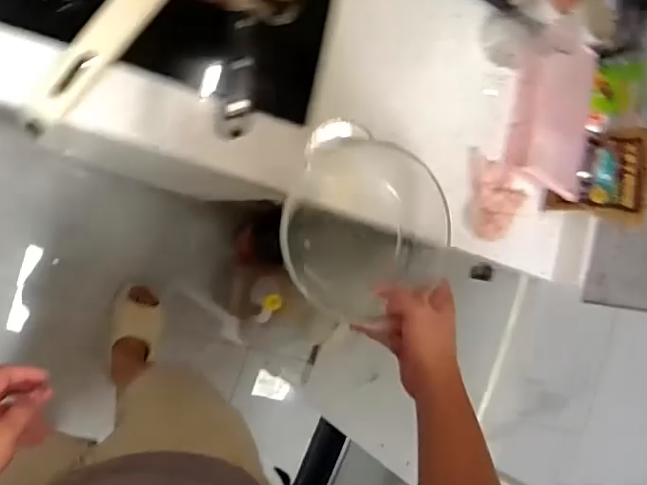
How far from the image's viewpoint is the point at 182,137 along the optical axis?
625mm

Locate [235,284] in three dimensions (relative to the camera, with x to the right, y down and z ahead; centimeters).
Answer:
(-20.4, 9.7, 135.4)

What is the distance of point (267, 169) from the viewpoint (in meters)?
0.656

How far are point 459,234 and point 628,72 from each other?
0.430 metres

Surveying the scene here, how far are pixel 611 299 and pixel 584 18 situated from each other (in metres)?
0.413

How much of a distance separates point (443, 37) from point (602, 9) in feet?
1.045

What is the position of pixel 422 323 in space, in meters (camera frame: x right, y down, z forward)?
(0.099, 0.079, 0.561)

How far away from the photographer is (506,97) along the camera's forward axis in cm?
82.2

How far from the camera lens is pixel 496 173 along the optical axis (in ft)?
2.675

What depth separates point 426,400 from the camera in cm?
54.3

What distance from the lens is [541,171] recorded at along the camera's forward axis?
2.699ft

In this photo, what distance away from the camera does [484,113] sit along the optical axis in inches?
31.82

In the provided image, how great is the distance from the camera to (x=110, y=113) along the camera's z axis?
0.589m

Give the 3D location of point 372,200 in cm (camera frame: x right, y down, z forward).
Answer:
(6.0, -4.9, 70.9)

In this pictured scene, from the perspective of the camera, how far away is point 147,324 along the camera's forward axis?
130.2 cm
